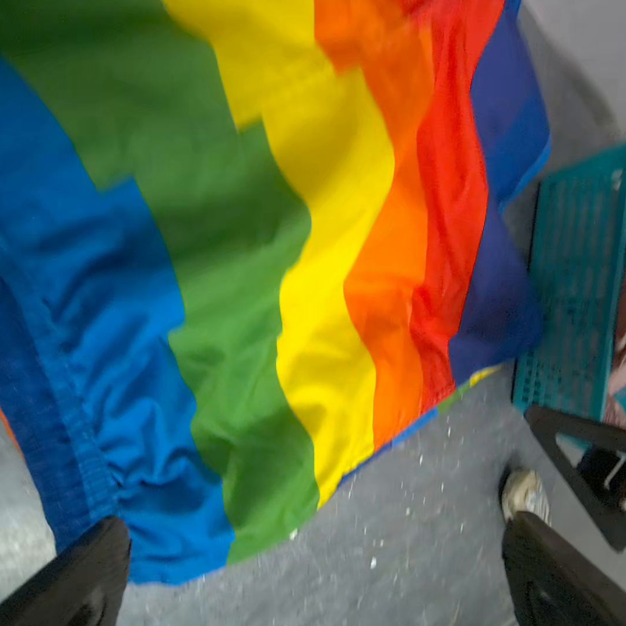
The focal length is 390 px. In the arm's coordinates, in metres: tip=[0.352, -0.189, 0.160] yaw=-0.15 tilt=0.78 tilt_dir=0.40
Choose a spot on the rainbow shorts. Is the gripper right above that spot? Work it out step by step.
Rainbow shorts: pixel (244, 259)
Going straight down, the gripper lands at: (148, 417)
Gap right in the picture ≈ 0.039 m
Gap up in the picture ≈ 0.071 m
Picture right, in the arm's axes = (cos(yaw), sin(yaw)) = (cos(-0.15), sin(-0.15)) = (0.989, -0.149)
Picture up, in the arm's axes = (-sin(yaw), cos(yaw)) = (0.149, 0.989)
Move = gap right × picture right + gap up × picture up = 0.039 × (0.989, -0.149) + 0.071 × (0.149, 0.989) = (0.049, 0.064) m
New position = tip + move = (0.352, -0.189) + (0.049, 0.064) = (0.401, -0.125) m
Length of the move = √(0.049² + 0.064²) = 0.081 m
Lined up (within 0.02 m)? 0.081 ≥ 0.02, so no
